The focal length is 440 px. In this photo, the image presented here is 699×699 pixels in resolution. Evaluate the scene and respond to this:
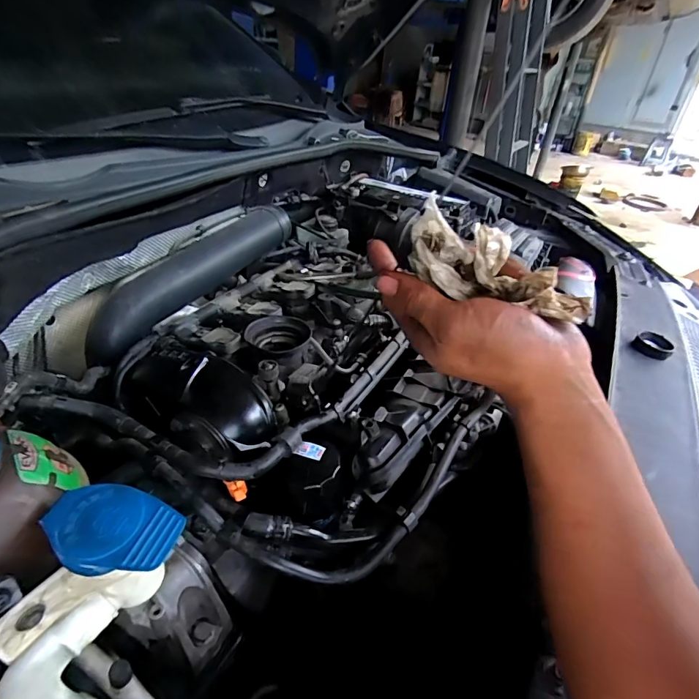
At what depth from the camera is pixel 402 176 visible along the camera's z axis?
1204 millimetres

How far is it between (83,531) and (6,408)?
138 millimetres

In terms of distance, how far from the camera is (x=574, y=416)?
0.745ft

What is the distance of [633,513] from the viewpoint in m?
0.220

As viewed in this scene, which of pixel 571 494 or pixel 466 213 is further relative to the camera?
pixel 466 213

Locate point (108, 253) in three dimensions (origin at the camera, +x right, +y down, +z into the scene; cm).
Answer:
(-35.0, -13.9, 63.2)

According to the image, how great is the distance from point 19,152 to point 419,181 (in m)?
0.805

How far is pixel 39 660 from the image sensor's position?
30.6cm

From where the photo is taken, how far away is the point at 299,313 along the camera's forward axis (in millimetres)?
701

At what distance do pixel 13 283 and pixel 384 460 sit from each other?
48.0 cm

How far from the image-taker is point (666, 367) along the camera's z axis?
620 millimetres

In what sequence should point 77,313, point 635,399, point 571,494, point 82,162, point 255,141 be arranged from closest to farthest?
point 571,494 < point 635,399 < point 82,162 < point 77,313 < point 255,141

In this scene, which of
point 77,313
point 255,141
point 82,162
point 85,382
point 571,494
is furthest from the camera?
point 255,141

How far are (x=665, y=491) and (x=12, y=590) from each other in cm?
56.6

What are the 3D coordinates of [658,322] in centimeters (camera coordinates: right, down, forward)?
(51.9, -4.5, 73.2)

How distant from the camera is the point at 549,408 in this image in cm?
22.9

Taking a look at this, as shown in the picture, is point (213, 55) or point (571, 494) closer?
point (571, 494)

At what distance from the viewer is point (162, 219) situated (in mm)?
682

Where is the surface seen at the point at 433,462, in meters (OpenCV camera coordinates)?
(0.109, 0.146, 0.564)

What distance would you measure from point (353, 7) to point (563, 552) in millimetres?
1274

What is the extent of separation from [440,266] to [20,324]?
54.7 cm

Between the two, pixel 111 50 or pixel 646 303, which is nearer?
pixel 646 303

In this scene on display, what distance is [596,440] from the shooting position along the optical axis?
0.741ft
